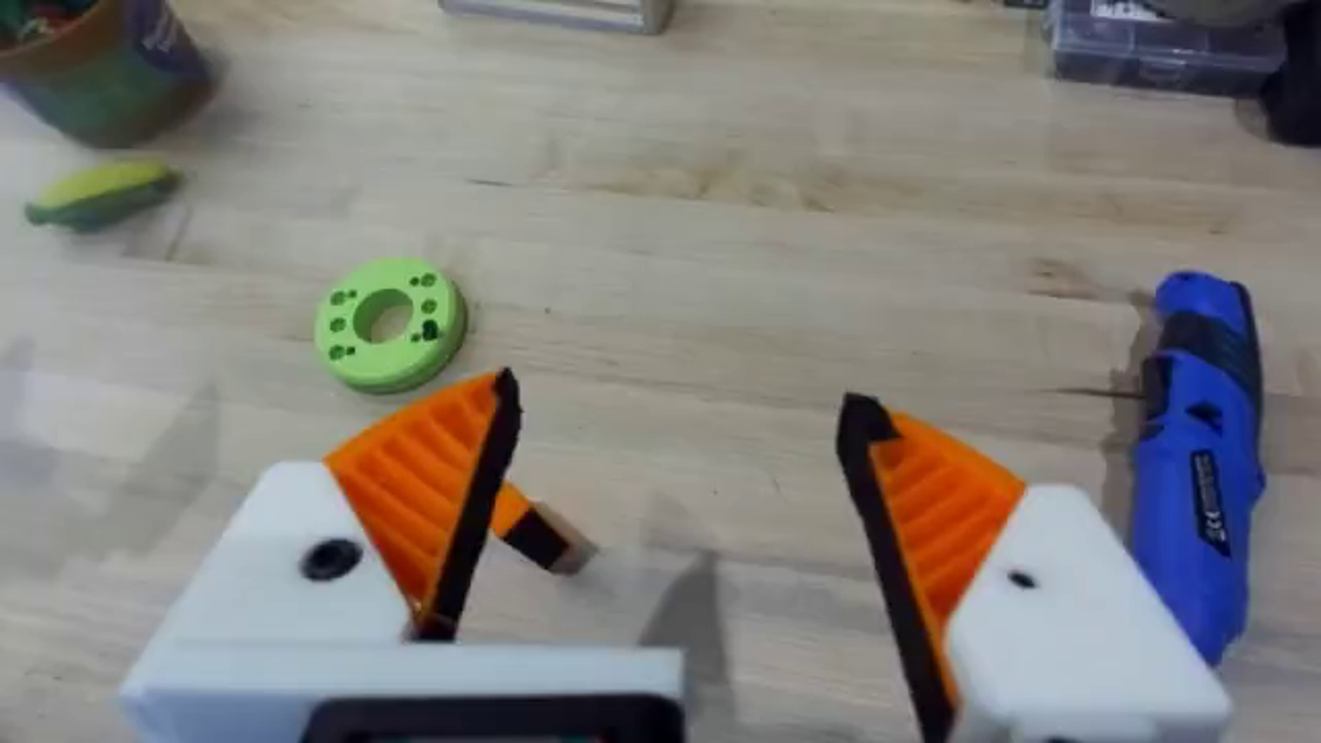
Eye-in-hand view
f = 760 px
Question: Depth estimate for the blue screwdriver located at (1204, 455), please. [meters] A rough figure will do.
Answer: Close to 0.35 meters.

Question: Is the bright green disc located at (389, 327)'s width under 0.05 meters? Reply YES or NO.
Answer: NO

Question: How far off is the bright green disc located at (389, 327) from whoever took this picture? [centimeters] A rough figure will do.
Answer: The camera is 48 centimeters from the bright green disc located at (389, 327).

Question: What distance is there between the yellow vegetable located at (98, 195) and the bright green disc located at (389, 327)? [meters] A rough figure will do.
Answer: ~0.24 meters

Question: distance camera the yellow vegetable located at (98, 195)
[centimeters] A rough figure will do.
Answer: Depth: 52 centimeters.

